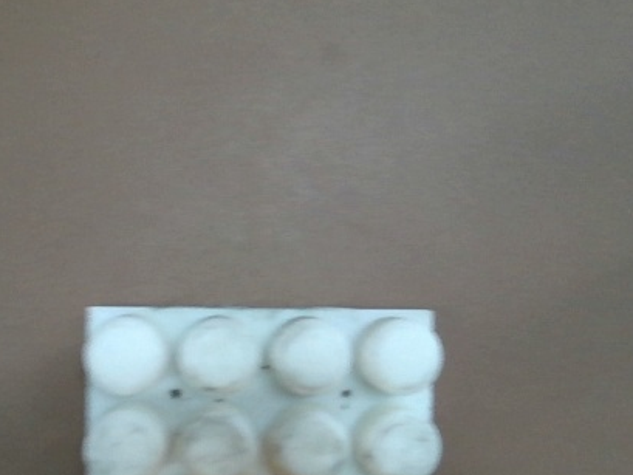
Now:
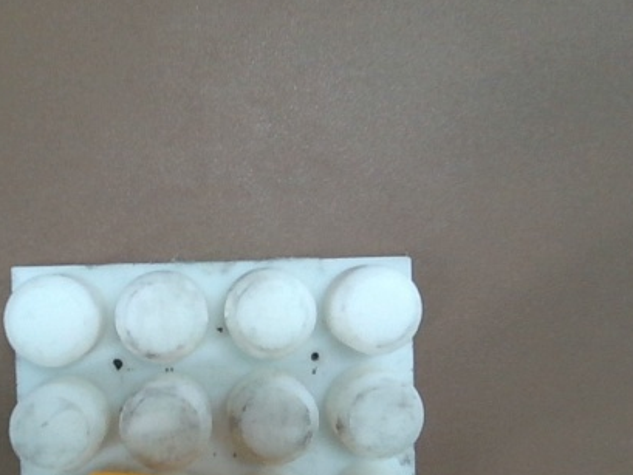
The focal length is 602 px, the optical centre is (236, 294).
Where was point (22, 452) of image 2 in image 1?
[93, 468]
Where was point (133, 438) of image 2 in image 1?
[191, 459]
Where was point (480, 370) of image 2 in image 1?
[491, 411]
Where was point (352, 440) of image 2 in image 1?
[377, 468]
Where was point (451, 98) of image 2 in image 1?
[472, 172]
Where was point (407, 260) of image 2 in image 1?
[429, 314]
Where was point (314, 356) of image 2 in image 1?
[346, 393]
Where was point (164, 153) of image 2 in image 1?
[222, 214]
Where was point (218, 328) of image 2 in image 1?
[264, 366]
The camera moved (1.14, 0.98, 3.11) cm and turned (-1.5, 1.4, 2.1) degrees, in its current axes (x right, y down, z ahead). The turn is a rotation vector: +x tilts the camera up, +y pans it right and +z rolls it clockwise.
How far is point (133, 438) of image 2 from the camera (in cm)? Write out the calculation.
Match in image 1: (191, 459)
Lens distortion: small
Without the rotation = (191, 459) rotated by (1.5, -1.4, -2.1) degrees = (182, 444)
Parallax in x = 182 - 133 = 49 px
Pixels from centre = 182 - 236 = -54 px
Depth = (focal length * move right - pixels from centre * move ahead) / parallax = (602 * 1.14 - (-54) * 3.11) / 49 = (686.28 - (-167.94)) / 49 = 854.22 / 49 = 17.4 cm
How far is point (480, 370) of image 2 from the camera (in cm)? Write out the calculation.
Match in image 1: (491, 411)
Lens distortion: small
Without the rotation = (491, 411) rotated by (1.5, -1.4, -2.1) degrees = (476, 385)
Parallax in y = 385 - 370 = 15 px
Pixels from centre = 385 - 294 = 91 px
Depth = (focal length * move down - pixels from centre * move ahead) / parallax = (602 * 0.98 - 91 * 3.11) / 15 = (589.96 - 283.01) / 15 = 306.95 / 15 = 20.5 cm
